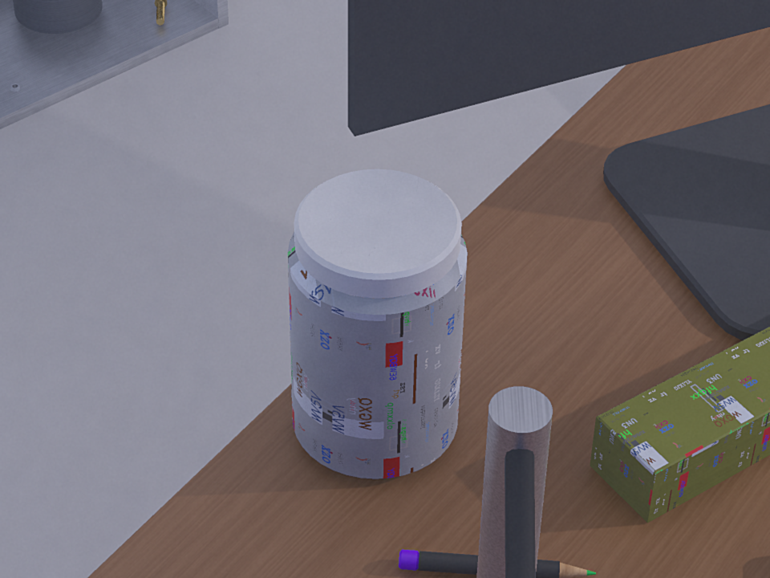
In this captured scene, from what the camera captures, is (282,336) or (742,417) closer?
(742,417)

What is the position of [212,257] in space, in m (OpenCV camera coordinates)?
(-0.185, -0.034, 2.074)

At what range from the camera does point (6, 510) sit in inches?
71.38

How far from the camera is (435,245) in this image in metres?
0.864

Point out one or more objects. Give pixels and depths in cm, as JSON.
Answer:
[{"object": "pen", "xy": [471, 562], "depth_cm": 89.4}]

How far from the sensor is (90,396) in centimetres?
192.2

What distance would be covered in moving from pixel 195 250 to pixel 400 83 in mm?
1205

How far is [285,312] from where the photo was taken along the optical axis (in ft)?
6.604

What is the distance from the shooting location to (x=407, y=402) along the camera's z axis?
902 millimetres

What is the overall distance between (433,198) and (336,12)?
1.552 metres

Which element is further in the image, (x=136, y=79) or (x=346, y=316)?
(x=136, y=79)

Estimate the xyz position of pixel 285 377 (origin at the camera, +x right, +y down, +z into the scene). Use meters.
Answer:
(-0.099, 0.089, 1.944)

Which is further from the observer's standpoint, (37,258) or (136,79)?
(136,79)

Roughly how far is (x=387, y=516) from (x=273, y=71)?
1.446m

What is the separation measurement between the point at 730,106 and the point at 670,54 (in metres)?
0.060

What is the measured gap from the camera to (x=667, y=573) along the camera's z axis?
0.902 metres

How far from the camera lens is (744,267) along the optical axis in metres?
1.042

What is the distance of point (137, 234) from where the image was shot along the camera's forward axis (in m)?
2.100
